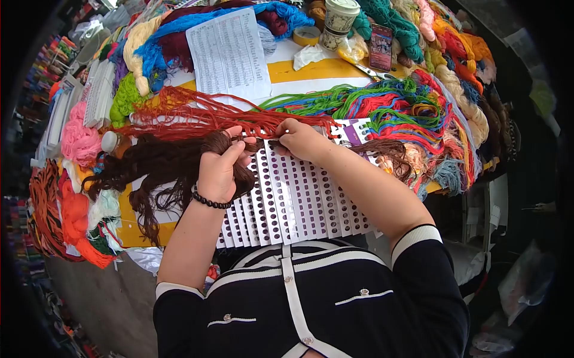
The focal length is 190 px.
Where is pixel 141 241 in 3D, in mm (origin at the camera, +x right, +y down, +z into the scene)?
(-426, 182, 409)

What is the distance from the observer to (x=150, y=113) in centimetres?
45.0

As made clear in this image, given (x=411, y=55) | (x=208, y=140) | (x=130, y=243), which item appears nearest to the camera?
(x=208, y=140)

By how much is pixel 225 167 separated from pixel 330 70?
16.22 inches

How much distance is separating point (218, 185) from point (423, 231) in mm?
342

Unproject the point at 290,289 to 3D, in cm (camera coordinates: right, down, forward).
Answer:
(0.9, 15.4, 23.0)

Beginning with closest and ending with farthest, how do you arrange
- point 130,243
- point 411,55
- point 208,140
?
point 208,140 → point 411,55 → point 130,243

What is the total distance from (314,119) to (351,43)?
292 millimetres

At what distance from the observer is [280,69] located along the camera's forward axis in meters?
0.455

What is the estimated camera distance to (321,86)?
45.2 centimetres

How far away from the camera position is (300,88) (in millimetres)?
450

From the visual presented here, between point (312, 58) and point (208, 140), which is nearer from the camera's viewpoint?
point (208, 140)

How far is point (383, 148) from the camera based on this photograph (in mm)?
363

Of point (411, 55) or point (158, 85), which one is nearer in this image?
point (411, 55)

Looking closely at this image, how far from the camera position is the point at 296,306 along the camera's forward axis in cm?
20.5

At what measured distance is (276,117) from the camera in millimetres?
417

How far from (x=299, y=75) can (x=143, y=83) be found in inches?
19.78

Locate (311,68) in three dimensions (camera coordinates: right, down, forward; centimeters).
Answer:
(7.8, -32.1, 45.5)

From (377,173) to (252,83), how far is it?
0.385 m

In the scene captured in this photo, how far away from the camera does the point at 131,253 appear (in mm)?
755

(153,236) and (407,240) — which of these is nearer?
(407,240)

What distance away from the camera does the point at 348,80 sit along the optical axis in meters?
0.451

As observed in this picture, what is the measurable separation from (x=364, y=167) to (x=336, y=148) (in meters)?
0.057
